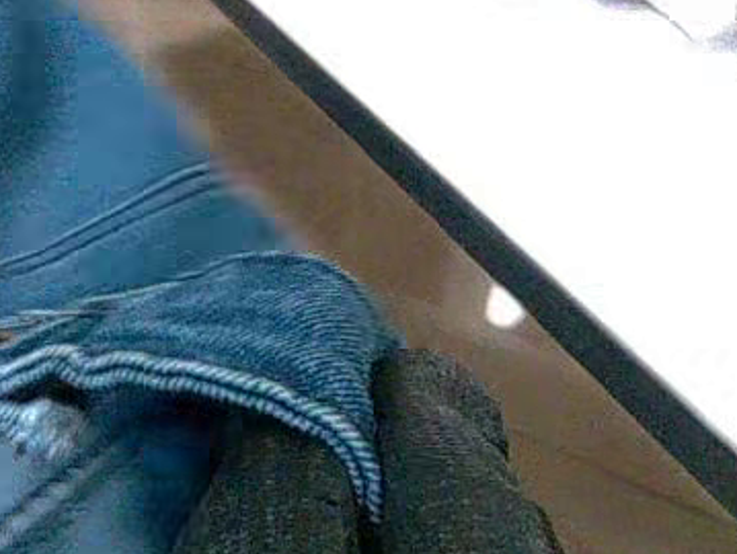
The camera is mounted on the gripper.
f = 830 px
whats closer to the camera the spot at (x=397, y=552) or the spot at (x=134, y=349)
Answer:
the spot at (x=397, y=552)
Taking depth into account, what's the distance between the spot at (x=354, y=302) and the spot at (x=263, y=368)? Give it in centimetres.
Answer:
2 cm
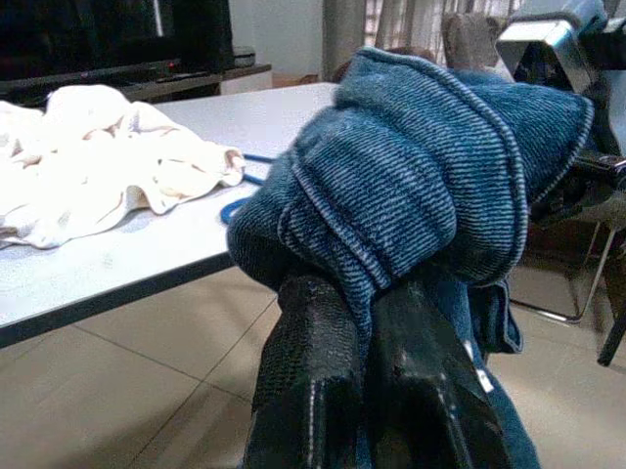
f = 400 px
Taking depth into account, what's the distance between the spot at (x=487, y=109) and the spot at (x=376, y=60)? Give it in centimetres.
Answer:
3 cm
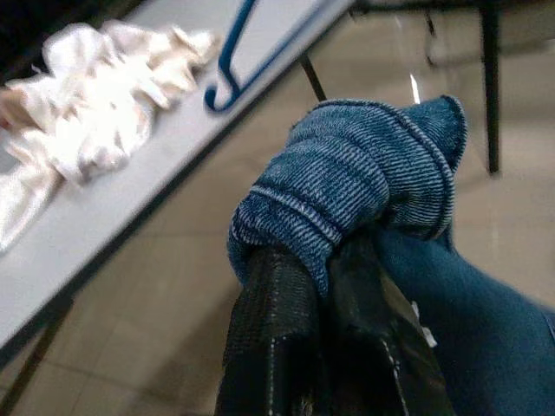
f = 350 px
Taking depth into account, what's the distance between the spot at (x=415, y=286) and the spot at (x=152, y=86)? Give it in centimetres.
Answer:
38 cm
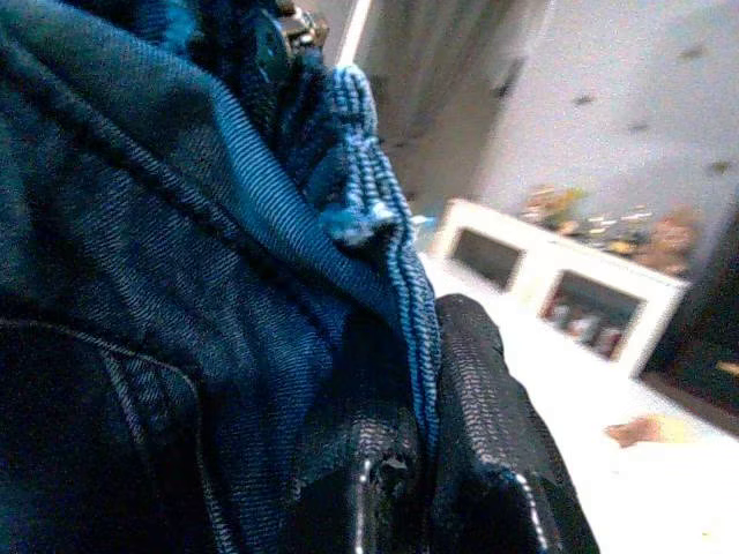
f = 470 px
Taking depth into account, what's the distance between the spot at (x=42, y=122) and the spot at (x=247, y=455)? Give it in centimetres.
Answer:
7 cm
